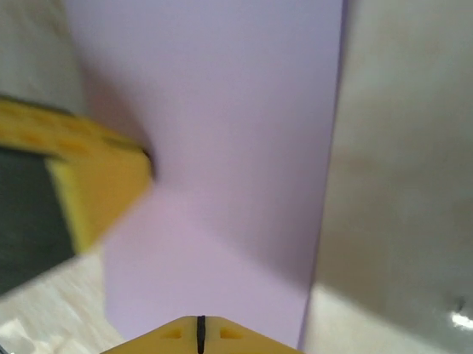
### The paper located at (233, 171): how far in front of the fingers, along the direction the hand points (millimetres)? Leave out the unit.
36

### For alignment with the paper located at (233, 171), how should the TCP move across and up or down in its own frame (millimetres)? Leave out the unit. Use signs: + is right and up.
[11, 35]

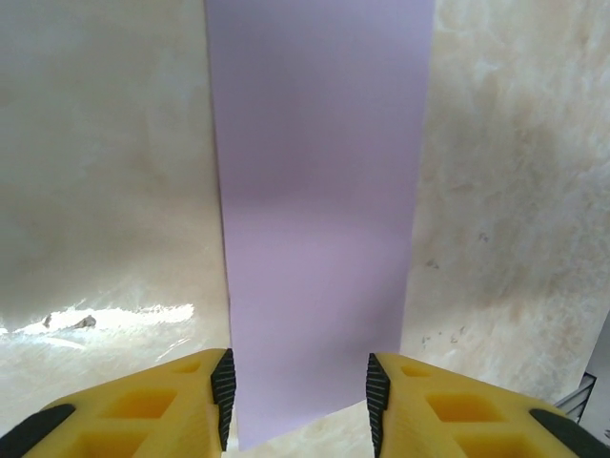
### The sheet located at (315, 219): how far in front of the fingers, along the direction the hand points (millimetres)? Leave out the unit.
74

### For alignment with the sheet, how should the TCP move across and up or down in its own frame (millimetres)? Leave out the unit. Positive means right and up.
[5, 8]

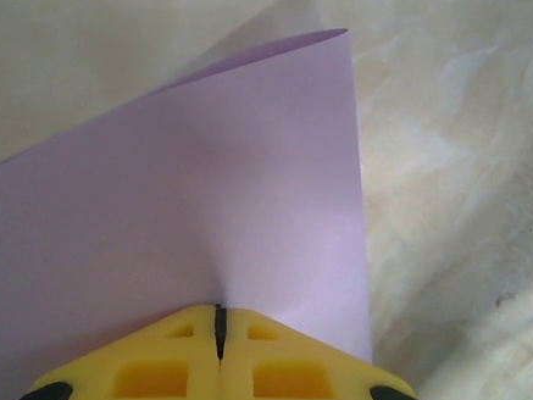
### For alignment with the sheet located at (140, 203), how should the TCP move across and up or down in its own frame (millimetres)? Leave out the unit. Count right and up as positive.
[-13, 32]

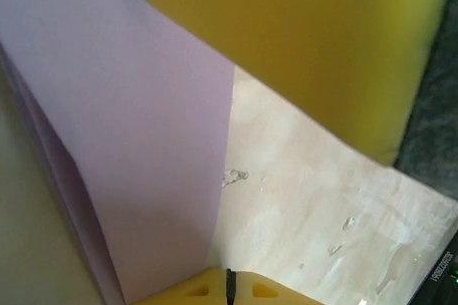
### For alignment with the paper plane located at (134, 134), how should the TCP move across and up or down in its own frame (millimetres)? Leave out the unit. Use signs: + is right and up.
[-16, 46]

